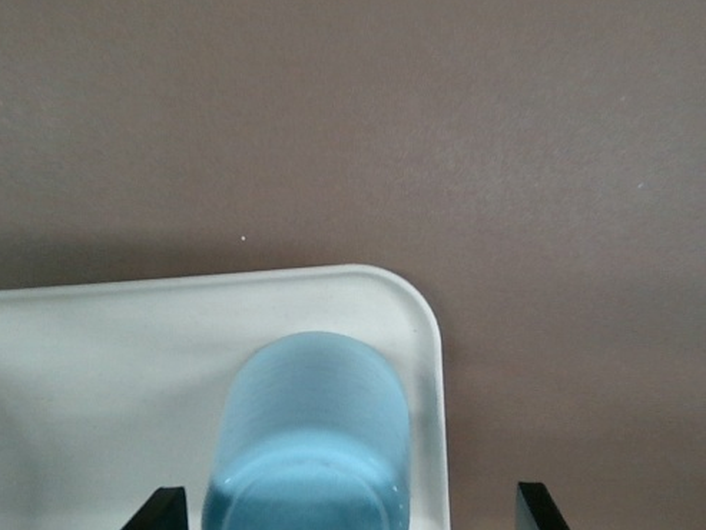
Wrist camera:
Would nudging the camera rightward bring the white tray at x=75, y=397 closer to the middle of the view?
[a] yes
[b] no

[b] no

Hooking the white tray at x=75, y=397 and towing it rightward across the picture would take it which way, toward the centre or away from the centre?
[a] away from the centre
[b] toward the centre

[b] toward the centre

